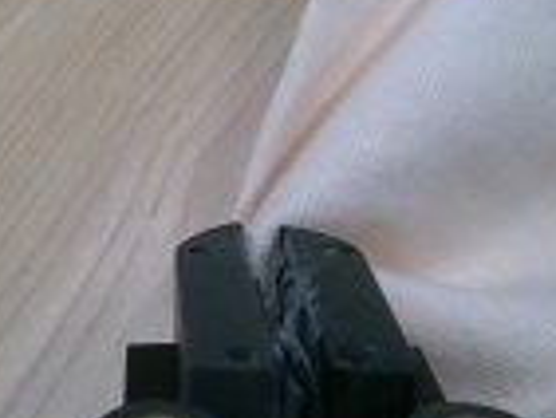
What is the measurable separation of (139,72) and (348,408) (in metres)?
0.08

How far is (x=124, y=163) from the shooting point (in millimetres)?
133

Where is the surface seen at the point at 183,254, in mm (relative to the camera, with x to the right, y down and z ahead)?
(-11, 5, 99)

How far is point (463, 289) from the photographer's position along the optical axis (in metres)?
0.11

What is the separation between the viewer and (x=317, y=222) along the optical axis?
0.11 m

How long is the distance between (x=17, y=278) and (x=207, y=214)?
30 millimetres

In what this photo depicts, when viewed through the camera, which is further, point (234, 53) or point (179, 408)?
point (234, 53)

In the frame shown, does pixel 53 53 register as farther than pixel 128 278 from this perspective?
Yes

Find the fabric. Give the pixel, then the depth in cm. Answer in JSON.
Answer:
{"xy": [502, 151], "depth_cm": 11.6}

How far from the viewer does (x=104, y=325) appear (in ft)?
0.39

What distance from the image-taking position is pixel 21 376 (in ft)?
0.37

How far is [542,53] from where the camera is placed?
124 mm

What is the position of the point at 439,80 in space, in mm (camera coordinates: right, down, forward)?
(21, -16, 117)

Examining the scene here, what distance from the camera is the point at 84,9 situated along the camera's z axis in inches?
5.89

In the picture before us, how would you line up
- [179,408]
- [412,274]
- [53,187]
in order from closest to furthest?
[179,408] → [412,274] → [53,187]

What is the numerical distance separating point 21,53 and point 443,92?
71mm

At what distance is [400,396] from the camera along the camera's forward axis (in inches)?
3.00

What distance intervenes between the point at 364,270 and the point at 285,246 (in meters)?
0.01
